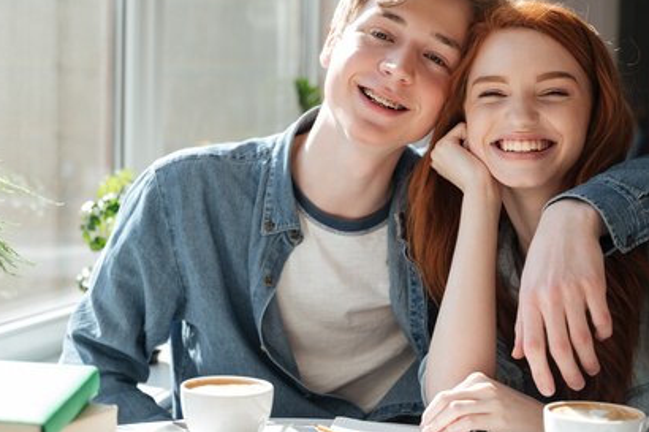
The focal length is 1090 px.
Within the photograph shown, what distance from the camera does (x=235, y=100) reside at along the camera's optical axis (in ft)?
9.34

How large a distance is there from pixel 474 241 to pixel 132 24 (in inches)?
41.2

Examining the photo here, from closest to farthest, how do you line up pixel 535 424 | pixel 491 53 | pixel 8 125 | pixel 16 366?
pixel 16 366
pixel 535 424
pixel 491 53
pixel 8 125

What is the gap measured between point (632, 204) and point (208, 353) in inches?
25.3

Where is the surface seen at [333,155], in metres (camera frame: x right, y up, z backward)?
(0.01, 0.09, -1.68)

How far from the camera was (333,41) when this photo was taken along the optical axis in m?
1.80

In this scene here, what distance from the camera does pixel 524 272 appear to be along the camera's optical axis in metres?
1.38

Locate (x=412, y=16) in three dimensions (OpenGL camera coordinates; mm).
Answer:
(132, 300, -1634)

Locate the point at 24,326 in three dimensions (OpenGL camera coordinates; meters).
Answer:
(-0.54, -0.20, -1.95)

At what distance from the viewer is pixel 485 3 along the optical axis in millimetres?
1692

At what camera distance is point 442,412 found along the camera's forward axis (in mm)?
1301

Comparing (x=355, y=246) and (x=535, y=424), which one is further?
(x=355, y=246)

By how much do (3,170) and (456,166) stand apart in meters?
0.83

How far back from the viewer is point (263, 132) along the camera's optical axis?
3.04 m

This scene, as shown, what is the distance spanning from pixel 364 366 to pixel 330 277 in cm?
15

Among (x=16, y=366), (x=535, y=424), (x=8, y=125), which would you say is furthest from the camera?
(x=8, y=125)

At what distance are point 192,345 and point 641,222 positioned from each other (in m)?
0.69

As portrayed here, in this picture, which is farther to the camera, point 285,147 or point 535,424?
point 285,147

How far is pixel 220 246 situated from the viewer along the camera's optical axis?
5.40 ft

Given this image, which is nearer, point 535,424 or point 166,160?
point 535,424

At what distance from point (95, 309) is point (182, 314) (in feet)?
0.45

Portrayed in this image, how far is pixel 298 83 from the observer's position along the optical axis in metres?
3.03

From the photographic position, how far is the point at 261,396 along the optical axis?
1.12m
